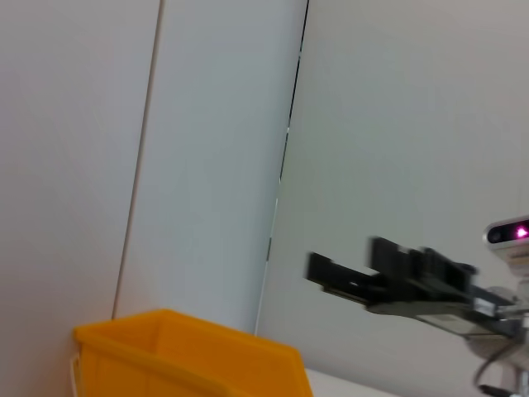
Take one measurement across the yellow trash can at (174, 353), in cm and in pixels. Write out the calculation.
Real span ≈ 21.8 cm
Edges: (80, 353), (297, 353)
Apparent span = 297 − 80 = 217 px
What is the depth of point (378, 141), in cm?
83.7
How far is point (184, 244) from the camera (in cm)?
65.2
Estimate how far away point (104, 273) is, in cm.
52.2
